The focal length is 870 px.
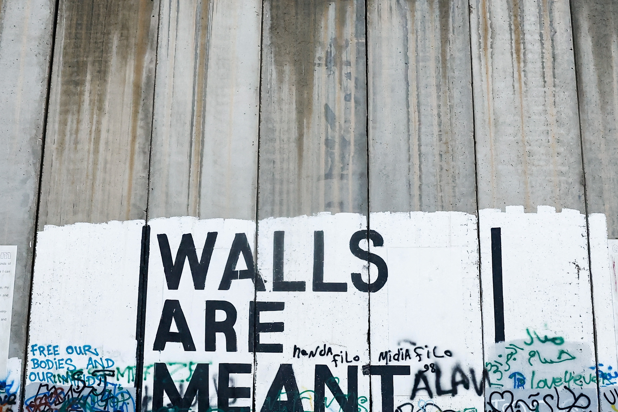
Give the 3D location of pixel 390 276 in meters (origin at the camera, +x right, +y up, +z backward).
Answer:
(1.09, -0.95, -11.57)

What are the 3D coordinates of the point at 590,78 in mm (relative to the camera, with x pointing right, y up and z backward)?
(3998, 1802, -12452)

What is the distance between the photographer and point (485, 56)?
12609 mm

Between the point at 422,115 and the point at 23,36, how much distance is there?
5862 mm

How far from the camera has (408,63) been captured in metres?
12.6

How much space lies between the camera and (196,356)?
11270 millimetres

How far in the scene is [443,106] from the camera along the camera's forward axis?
12370 millimetres

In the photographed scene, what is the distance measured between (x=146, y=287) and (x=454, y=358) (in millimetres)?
4156

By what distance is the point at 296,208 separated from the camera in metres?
11.9

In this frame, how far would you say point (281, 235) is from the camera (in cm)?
1178

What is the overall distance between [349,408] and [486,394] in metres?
1.77

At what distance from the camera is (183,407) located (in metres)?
11.1

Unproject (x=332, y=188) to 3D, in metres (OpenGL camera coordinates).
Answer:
(0.32, 0.23, -11.99)

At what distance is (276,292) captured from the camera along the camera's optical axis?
11526mm

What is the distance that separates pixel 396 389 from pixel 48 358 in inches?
178

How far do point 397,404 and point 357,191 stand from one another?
294 centimetres

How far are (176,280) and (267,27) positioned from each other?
3.95 meters

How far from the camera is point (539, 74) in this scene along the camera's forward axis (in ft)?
41.0
